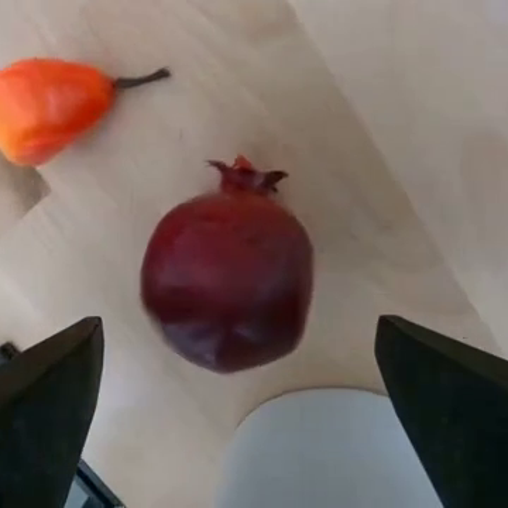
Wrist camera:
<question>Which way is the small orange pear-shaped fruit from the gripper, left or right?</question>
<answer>left</answer>
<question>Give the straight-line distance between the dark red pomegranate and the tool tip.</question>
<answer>1.8 cm</answer>
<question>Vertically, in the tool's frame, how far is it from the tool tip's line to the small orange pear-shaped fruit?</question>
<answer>up: 5.1 cm</answer>
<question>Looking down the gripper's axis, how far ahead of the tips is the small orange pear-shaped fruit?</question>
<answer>2.4 cm</answer>
